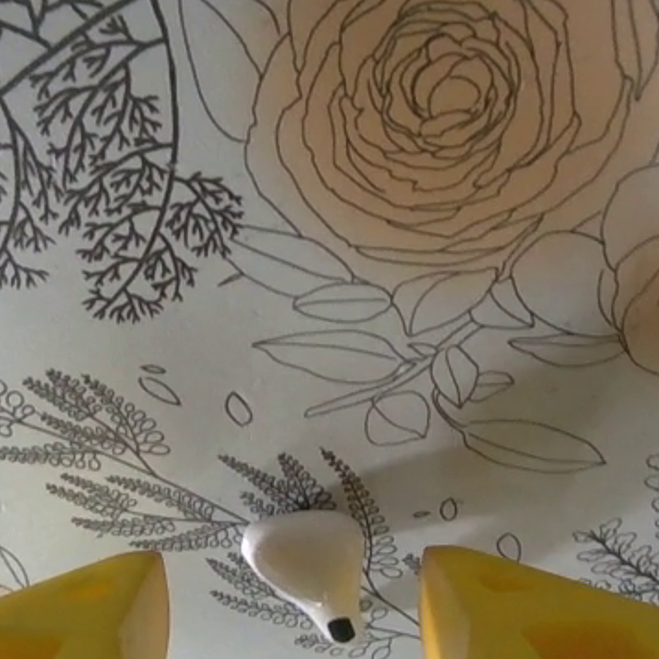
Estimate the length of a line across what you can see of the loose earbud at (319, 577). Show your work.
Actual span ~ 1.5 cm
Endpoints: (258, 577), (361, 577)
Apparent span = 361 - 258 = 103 px
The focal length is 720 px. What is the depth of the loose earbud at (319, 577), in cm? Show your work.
Distance = focal length * actual span / apparent span = 720 * 1.5 / 103 = 10.5 cm
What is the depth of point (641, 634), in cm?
6.7
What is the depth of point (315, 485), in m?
0.100
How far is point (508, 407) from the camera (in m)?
0.092
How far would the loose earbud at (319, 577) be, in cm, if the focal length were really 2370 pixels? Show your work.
Distance = focal length * actual span / apparent span = 2370 * 1.5 / 103 = 34.5 cm
